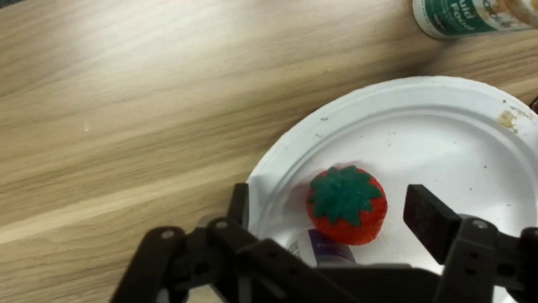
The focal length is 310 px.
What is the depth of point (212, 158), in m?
0.20
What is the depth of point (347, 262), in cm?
17.0
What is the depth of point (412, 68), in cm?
18.0
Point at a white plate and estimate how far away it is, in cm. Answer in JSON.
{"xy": [454, 168], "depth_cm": 19.6}
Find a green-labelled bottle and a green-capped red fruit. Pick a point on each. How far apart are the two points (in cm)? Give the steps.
Green-labelled bottle: at (457, 18), depth ≈ 13.7 cm
Green-capped red fruit: at (346, 205), depth ≈ 16.4 cm
Offset in the image plane ≈ 9.7 cm
Depth offset = 16.4 - 13.7 = 2.7 cm
Total distance = sqrt(offset in the image plane^2 + depth offset^2) = sqrt(9.7^2 + 2.7^2) = 10.1 cm
